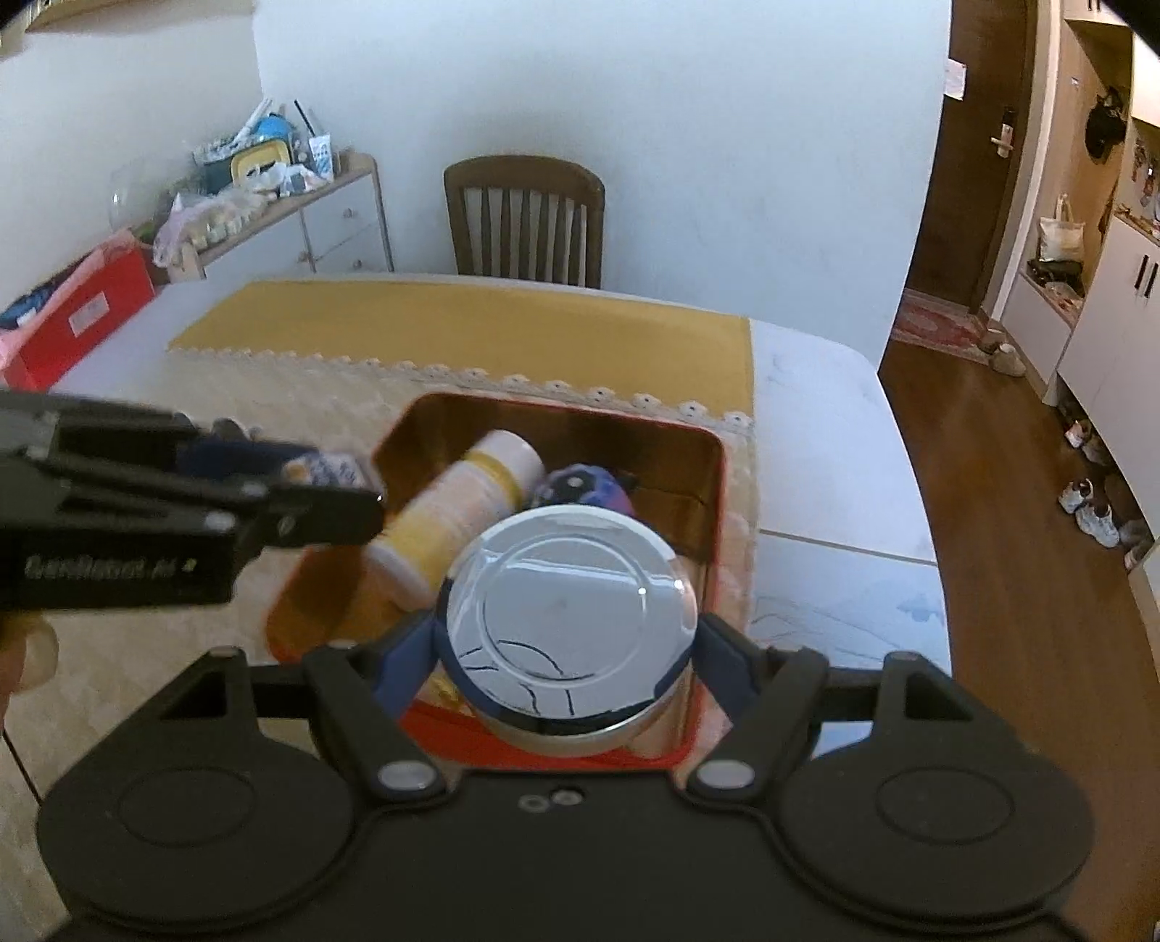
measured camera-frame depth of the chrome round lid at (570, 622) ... 12.6 cm.
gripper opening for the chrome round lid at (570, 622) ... 6.1 cm.
